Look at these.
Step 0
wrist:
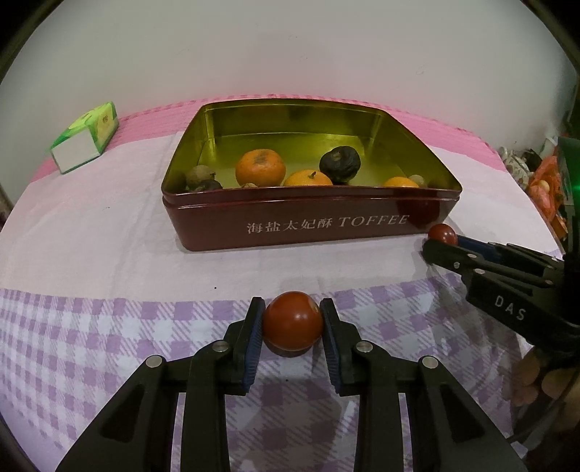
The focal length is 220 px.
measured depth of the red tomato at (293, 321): 3.8 in
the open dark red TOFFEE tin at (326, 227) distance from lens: 5.9 in
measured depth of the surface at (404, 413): 3.5 in
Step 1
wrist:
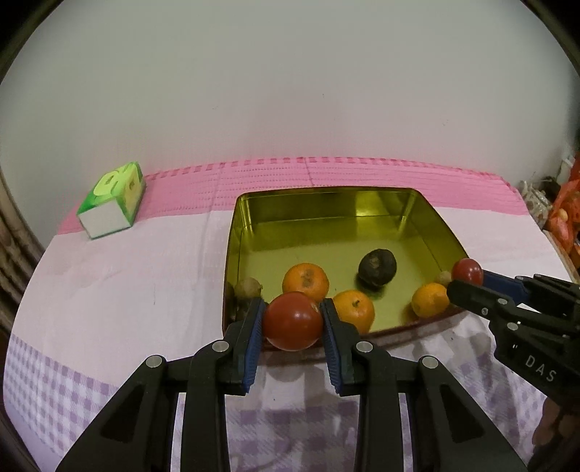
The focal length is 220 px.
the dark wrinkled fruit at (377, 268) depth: 8.0 in
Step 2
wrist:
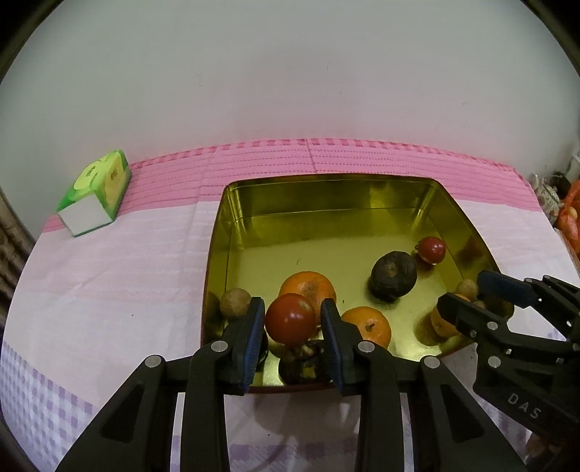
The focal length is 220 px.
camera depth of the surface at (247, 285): 7.3 in
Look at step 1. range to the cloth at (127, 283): 8.5 in
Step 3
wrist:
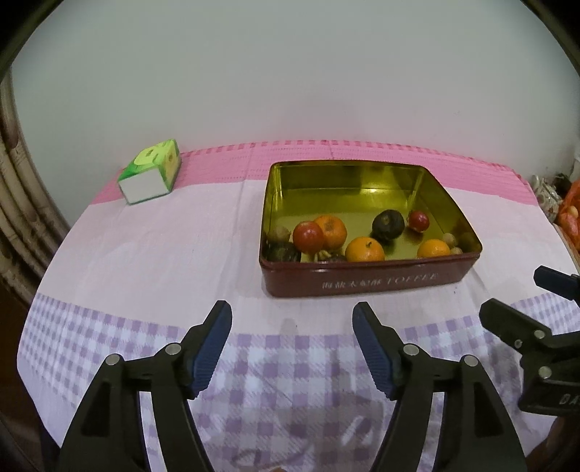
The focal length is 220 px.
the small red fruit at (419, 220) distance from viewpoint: 9.5 in
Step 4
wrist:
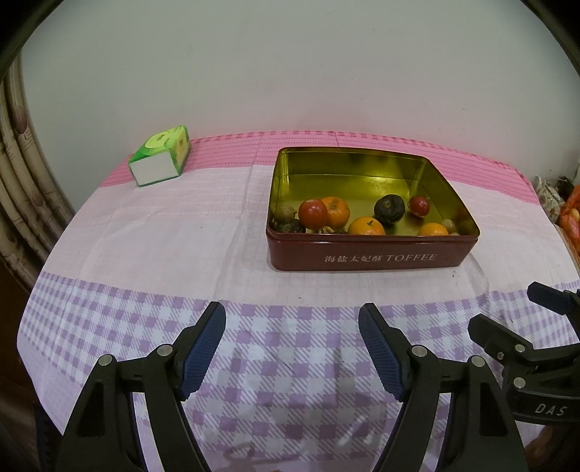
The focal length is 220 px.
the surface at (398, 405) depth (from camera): 5.1 in
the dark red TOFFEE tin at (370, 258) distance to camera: 7.9 in
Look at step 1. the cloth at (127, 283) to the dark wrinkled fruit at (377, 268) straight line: 11.1 in
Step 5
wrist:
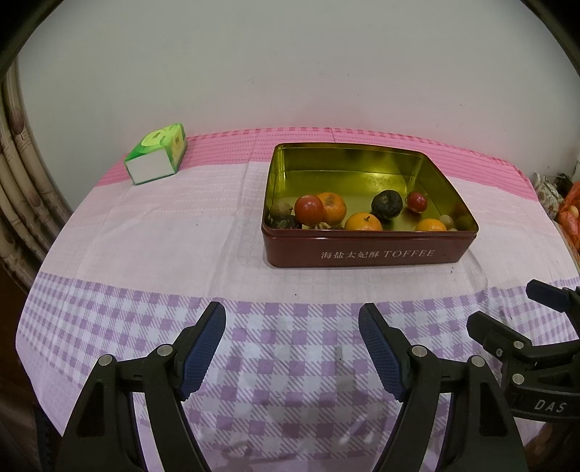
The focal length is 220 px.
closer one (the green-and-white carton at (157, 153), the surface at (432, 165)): the surface at (432, 165)
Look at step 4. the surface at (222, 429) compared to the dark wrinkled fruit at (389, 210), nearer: the surface at (222, 429)
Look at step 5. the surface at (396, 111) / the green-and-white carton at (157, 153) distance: 19.4 in
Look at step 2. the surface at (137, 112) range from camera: 10.8 in
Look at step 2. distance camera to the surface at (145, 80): 9.2 in
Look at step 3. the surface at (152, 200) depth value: 13.3 in
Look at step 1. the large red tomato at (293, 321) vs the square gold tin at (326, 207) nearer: the large red tomato
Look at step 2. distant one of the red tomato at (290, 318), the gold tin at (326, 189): the gold tin
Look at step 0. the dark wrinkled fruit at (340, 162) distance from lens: 7.4 in
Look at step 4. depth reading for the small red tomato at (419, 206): 9.9 in
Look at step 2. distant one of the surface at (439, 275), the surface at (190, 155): the surface at (190, 155)
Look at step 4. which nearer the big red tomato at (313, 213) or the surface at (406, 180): the big red tomato at (313, 213)
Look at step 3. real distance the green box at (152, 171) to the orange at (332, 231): 12.0 in
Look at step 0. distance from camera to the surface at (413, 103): 15.2 in
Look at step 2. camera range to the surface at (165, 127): 12.1 in
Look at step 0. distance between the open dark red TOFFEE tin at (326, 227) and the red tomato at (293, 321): 2.9 in
